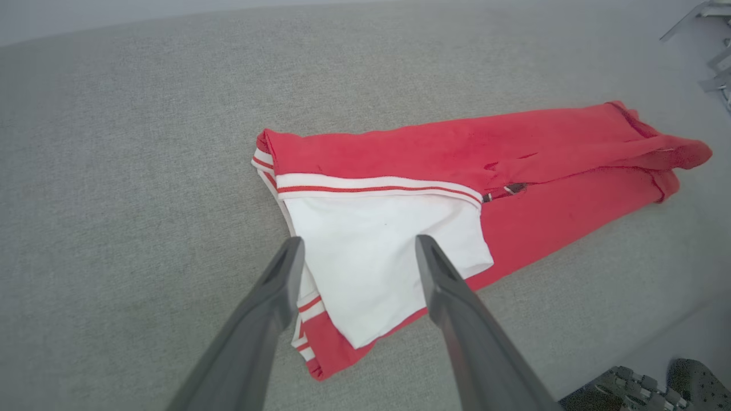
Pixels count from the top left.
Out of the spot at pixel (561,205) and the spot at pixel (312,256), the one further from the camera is the spot at pixel (561,205).
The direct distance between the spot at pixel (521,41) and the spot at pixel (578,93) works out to eleven centimetres.
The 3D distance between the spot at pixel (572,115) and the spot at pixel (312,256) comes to thirty-three centimetres.
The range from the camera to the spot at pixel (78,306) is nineteen centimetres.
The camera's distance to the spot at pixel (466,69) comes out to thirty-three centimetres.
